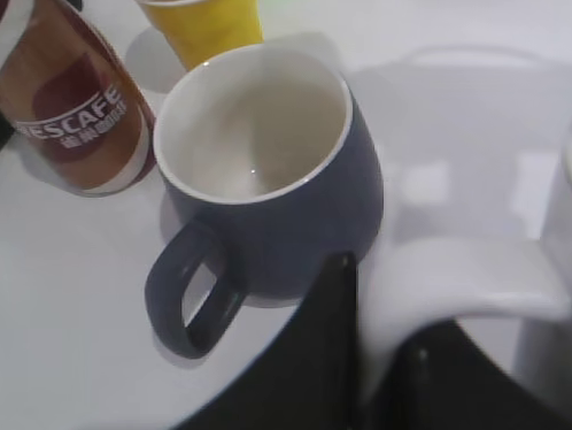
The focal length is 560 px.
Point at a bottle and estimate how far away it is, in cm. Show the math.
Pixel: (61, 85)
Edge pixels: (0, 110), (92, 27)
Size in pixels = √((92 − 0)² + (110 − 27)²) = 124 px
Real size ≈ 5.4 cm
Distance = focal length × real size / size in pixels = 560 × 5.4 / 124 = 24.4 cm
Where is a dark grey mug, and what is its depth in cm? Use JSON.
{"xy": [265, 152], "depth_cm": 27.8}
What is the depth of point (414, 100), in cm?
31.9
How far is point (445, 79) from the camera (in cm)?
32.6
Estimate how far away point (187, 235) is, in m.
0.20
